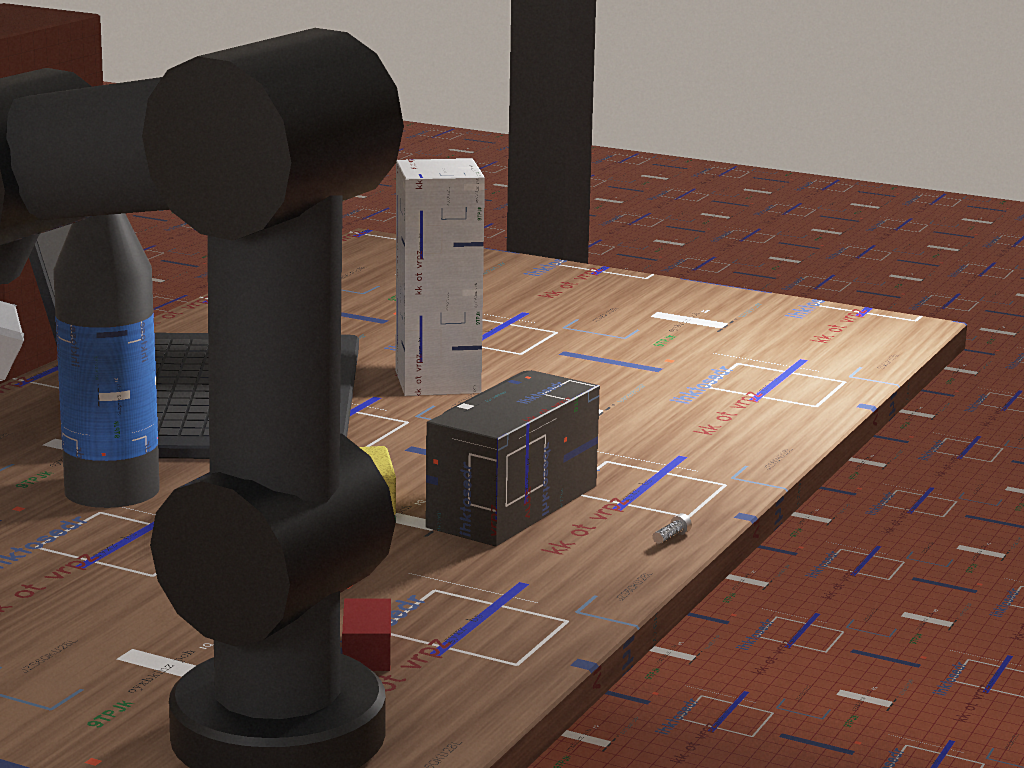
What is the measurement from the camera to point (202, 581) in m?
1.320

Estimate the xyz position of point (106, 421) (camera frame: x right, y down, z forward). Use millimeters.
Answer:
(-317, 29, 1734)

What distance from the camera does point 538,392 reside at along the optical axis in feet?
5.805

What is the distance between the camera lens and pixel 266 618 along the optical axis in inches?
51.26

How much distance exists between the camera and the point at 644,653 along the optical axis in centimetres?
158.7

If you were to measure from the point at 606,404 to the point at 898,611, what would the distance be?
1.634 metres

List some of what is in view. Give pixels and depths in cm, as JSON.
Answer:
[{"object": "bolt", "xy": [673, 528], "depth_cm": 171.2}, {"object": "block", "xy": [368, 632], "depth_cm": 148.7}]

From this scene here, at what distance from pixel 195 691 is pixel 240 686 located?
47 millimetres

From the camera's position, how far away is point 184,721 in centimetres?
135.3

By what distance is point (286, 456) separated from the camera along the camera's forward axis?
1298 mm

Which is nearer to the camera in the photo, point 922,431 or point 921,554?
point 921,554

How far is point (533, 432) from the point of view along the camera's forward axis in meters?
1.712

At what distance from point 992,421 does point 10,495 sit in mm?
2923

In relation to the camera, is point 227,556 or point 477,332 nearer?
point 227,556

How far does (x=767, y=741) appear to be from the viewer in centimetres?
310.2

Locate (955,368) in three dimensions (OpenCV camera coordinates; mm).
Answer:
(937, -33, 4678)

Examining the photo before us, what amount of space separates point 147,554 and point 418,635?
248 millimetres

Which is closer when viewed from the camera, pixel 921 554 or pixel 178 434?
pixel 178 434
